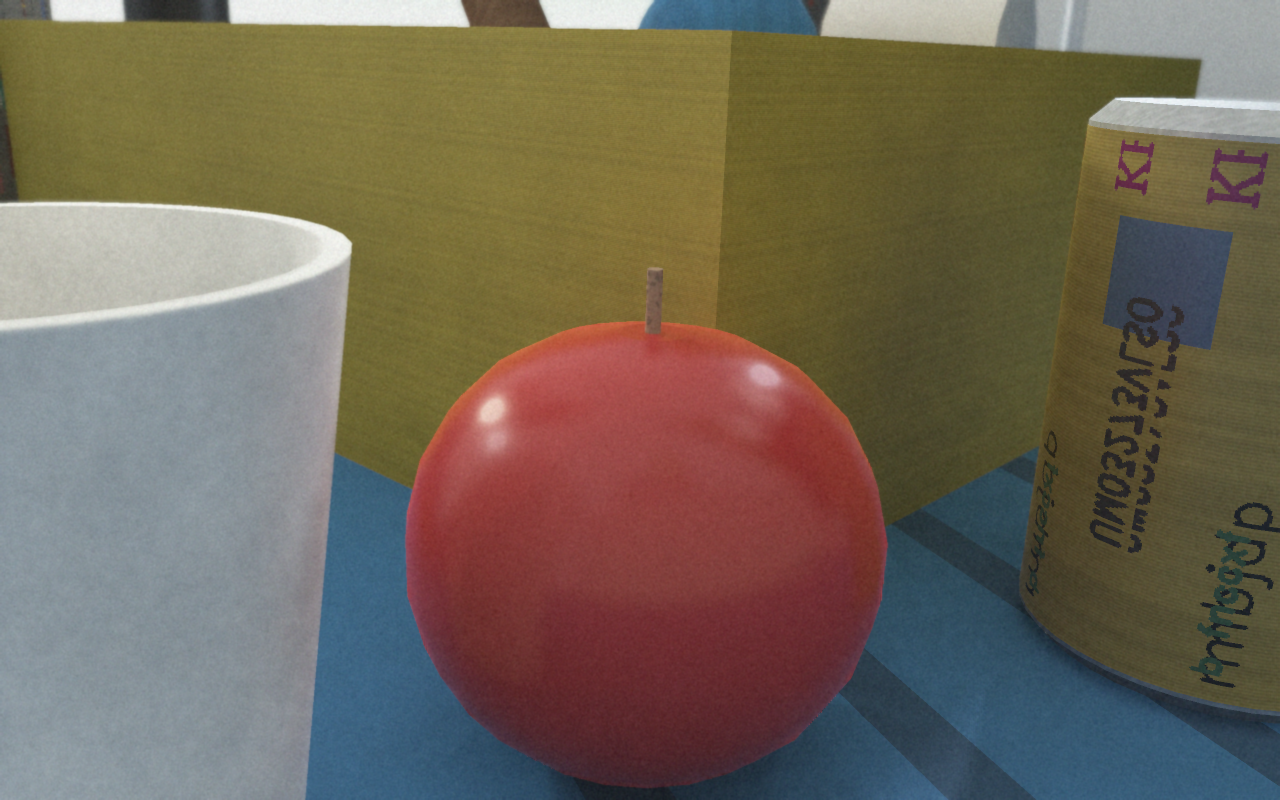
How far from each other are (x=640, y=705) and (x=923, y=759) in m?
0.07

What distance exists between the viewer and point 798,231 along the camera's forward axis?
0.23 metres

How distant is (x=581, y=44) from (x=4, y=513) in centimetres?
16.0

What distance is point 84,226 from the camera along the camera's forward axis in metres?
0.15

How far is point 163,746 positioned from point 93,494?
3.1 cm

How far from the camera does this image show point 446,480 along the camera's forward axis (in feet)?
0.53

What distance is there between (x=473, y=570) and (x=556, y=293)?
0.333 feet

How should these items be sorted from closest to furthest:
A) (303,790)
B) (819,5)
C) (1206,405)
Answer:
1. (303,790)
2. (1206,405)
3. (819,5)

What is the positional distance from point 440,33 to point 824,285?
0.11 meters

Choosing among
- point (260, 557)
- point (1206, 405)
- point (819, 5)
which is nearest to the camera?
point (260, 557)

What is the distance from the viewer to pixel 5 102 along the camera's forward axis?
46.4 centimetres

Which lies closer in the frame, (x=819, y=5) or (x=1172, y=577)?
(x=1172, y=577)

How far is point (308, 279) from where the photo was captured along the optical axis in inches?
4.37

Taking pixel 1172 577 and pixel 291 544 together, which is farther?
pixel 1172 577

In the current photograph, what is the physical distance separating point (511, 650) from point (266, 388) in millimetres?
60

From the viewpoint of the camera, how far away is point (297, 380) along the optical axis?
11.4 cm

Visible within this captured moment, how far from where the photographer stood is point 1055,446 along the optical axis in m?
0.22

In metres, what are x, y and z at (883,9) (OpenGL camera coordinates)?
(0.106, 0.170, -0.479)

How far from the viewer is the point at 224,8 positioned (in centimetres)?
65.9

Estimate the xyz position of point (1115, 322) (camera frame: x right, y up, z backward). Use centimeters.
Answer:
(8.8, 1.4, -20.3)

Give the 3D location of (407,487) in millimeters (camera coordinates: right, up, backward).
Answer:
(-64, -24, -302)

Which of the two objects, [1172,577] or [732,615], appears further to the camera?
[1172,577]

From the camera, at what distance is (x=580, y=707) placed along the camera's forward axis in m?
0.15
